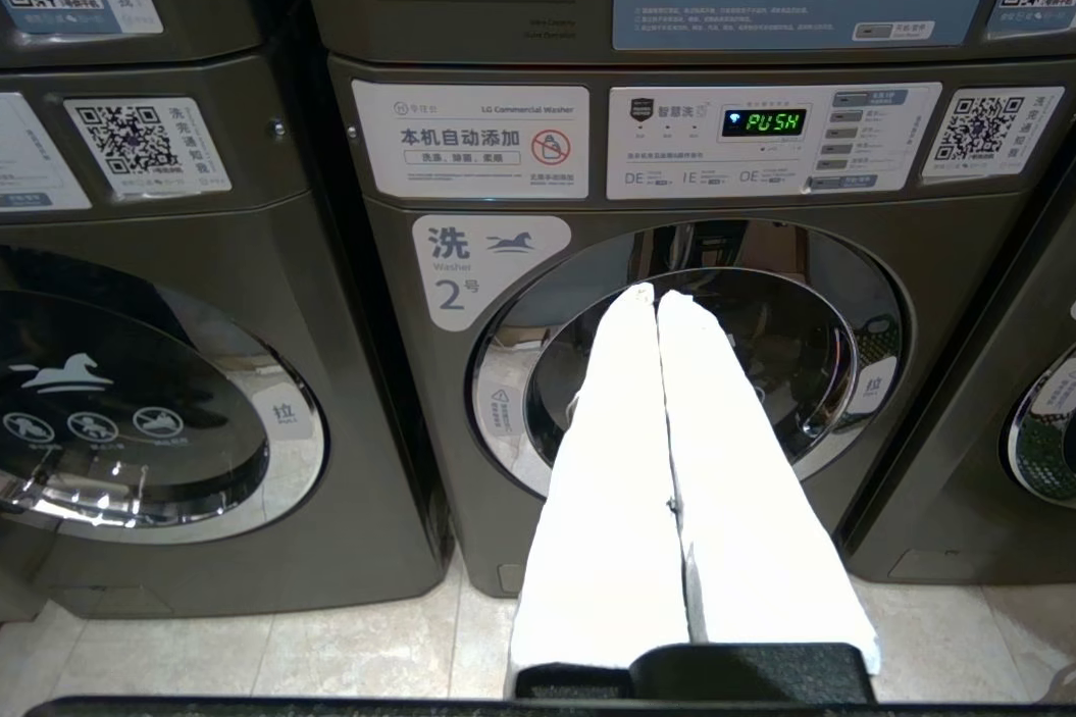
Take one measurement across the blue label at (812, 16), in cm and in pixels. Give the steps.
Physical span ≈ 27.7 cm
Opposite edges: (614, 16), (972, 16)
Apparent span = 972 - 614 = 358 px
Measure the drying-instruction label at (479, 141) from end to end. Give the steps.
Physical span ≈ 18.7 cm
Opposite edges: (365, 138), (587, 144)
Apparent span = √((587 - 365)² + (144 - 138)²) = 222 px
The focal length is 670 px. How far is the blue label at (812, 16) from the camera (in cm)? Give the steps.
Distance from the camera = focal length · physical span / apparent span = 670 · 27.7 / 358 = 51.8 cm
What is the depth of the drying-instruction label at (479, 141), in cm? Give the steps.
Distance from the camera = focal length · physical span / apparent span = 670 · 18.7 / 222 = 56.4 cm
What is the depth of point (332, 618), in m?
1.207
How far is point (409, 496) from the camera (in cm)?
102.8
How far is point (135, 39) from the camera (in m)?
0.489
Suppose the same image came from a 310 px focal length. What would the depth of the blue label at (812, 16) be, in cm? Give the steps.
Distance from the camera = focal length · physical span / apparent span = 310 · 27.7 / 358 = 24.0 cm
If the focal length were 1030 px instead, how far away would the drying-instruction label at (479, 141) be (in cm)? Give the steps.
Distance from the camera = focal length · physical span / apparent span = 1030 · 18.7 / 222 = 86.8 cm
